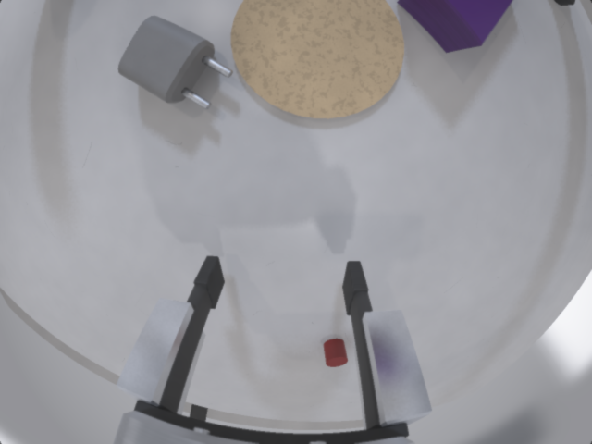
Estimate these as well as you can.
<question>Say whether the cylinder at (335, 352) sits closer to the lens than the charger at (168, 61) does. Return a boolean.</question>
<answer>False</answer>
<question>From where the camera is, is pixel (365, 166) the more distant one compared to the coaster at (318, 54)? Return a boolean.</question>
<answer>True</answer>
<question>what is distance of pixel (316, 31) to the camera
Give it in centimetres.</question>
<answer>8.8</answer>
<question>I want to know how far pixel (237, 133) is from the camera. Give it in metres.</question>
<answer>0.116</answer>
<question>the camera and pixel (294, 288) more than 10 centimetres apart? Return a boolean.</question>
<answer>True</answer>
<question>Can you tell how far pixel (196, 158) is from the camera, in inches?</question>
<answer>4.8</answer>
